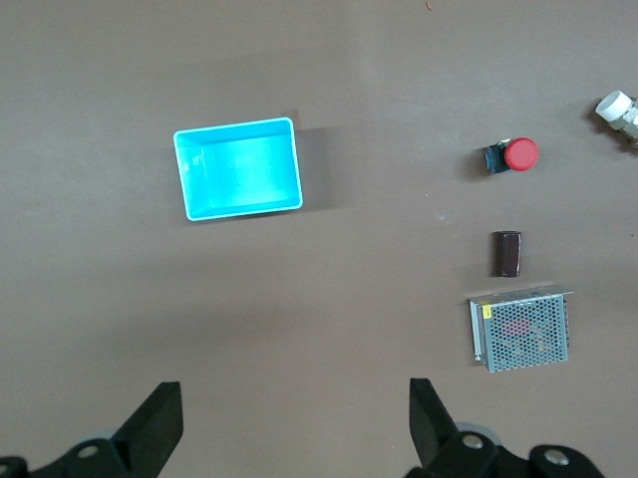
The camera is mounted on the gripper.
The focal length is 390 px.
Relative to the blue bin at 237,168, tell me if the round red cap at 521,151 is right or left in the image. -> Right
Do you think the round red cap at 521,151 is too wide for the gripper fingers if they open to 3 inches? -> No
